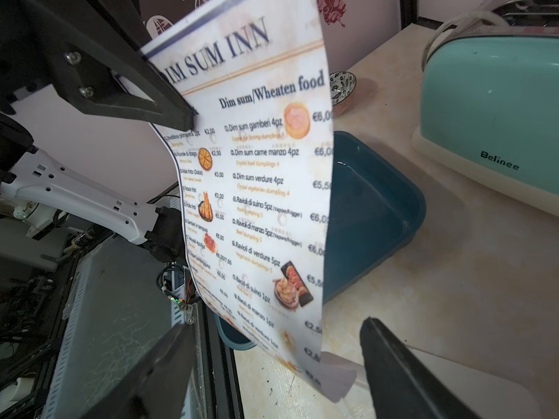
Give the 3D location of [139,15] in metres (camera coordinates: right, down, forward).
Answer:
(-0.077, -0.100, 0.124)

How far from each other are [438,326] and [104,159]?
2.782 feet

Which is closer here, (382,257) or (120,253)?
(382,257)

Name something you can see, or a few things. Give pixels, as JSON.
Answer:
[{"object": "patterned bowl", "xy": [343, 86]}]

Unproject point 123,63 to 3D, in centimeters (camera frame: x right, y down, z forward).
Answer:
(-7.9, -6.9, 11.5)

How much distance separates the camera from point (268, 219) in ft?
0.40

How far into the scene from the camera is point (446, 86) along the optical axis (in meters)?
0.30

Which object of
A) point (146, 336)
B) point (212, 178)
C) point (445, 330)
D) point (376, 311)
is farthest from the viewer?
point (146, 336)

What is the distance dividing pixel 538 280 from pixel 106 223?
1.996 feet

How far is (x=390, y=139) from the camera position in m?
0.47

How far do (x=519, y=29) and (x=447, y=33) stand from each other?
0.07 meters

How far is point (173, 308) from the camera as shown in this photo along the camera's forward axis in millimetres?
520

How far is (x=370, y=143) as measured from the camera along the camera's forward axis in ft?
1.61

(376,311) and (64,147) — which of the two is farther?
(64,147)

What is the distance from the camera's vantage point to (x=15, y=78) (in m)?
0.12

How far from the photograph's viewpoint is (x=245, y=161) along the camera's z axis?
125 mm

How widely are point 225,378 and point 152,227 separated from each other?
277mm

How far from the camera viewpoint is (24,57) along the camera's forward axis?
12.1cm
